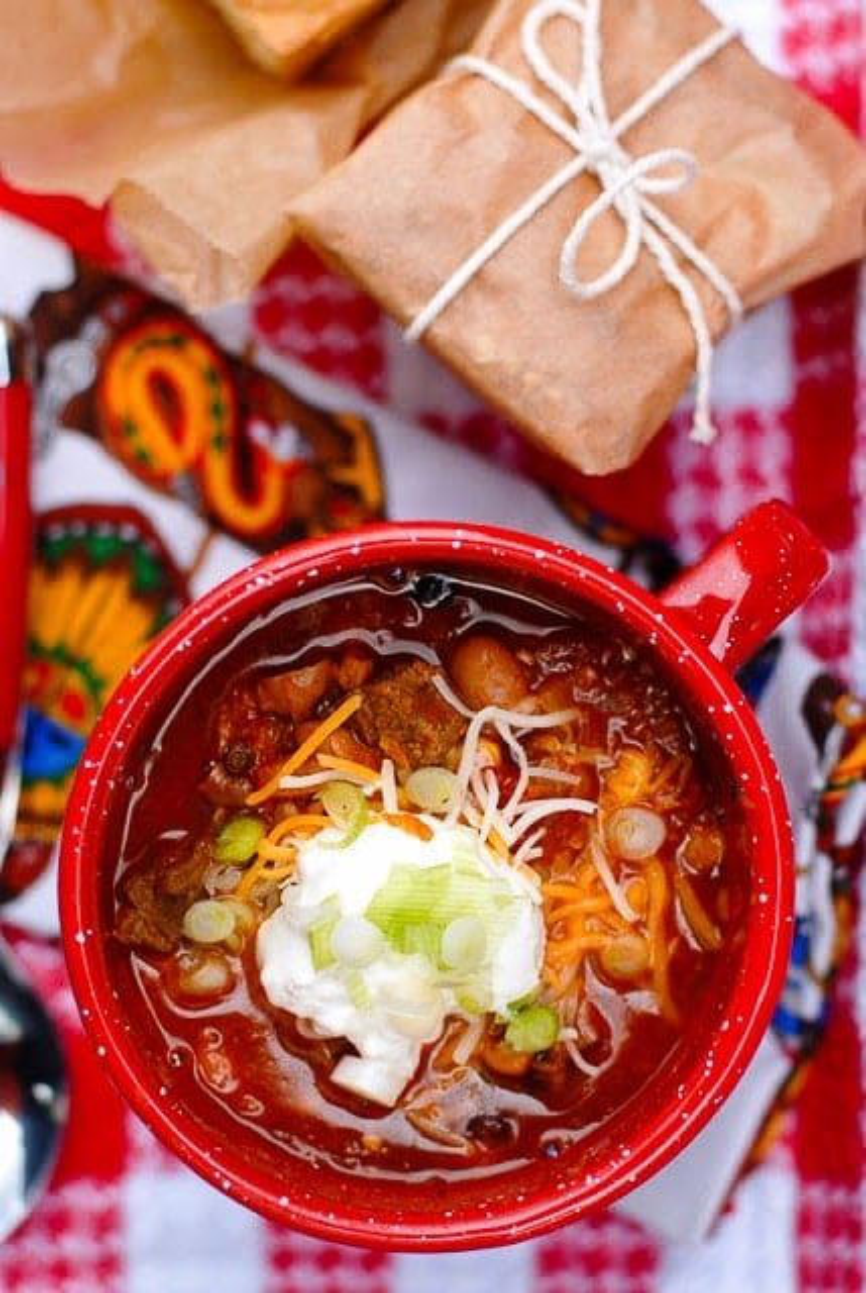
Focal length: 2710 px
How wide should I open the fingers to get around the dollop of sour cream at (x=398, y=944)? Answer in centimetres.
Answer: 3.8
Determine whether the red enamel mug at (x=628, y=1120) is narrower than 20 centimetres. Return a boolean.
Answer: true
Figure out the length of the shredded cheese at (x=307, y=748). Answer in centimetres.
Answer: 2.1
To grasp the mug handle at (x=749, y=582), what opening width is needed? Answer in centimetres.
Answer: 1.3
